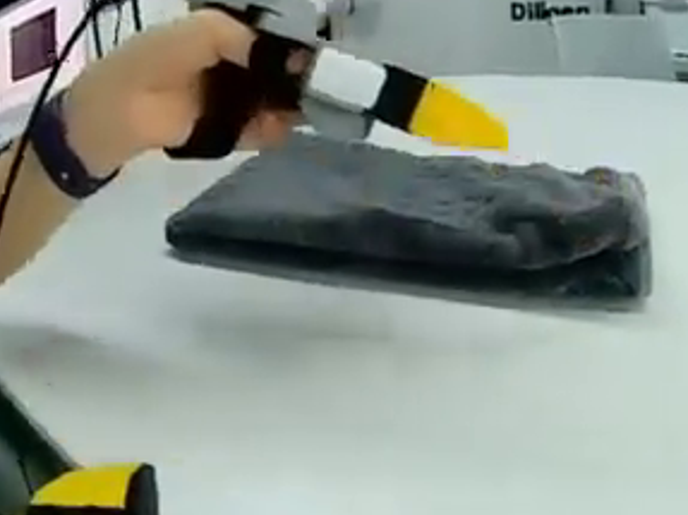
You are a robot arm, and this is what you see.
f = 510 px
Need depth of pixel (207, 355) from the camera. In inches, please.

11.0 in

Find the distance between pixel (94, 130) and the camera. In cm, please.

21.9 cm

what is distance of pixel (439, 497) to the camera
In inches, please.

6.7 in

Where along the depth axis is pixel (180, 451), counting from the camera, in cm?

21.2 cm

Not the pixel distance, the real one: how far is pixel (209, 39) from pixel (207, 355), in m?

0.170 m

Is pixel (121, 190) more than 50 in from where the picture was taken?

no

